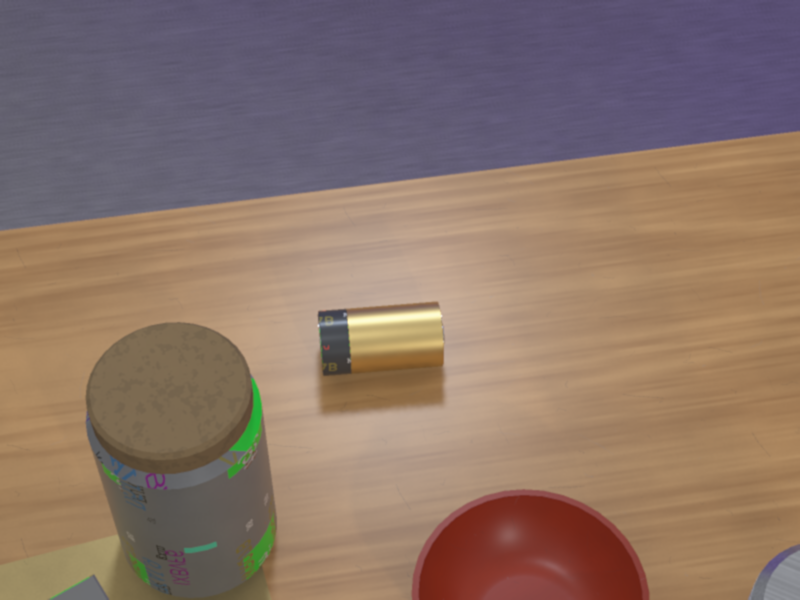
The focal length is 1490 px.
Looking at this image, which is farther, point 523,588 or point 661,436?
point 661,436

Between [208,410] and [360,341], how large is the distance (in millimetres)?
150

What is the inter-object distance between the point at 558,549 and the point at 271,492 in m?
0.135

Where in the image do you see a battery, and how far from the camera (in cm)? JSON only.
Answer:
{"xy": [381, 338], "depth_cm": 73.4}

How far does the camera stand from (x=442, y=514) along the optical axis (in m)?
0.708

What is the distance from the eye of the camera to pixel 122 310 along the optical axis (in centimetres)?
78.1

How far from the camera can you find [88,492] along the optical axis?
2.346ft

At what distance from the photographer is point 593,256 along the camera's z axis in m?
0.803

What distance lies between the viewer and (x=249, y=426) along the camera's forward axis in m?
0.611

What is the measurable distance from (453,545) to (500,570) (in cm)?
2.7

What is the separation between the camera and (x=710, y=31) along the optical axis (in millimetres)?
2195

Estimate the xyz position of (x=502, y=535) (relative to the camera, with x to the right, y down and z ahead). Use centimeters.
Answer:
(4.7, 10.9, 68.7)

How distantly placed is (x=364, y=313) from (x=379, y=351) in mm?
21

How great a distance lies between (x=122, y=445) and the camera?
586 millimetres

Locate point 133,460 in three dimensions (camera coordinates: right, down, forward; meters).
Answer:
(-0.105, 0.063, 0.589)

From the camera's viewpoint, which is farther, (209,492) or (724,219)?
(724,219)

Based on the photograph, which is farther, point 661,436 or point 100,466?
point 661,436

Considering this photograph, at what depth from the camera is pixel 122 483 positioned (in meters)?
0.603
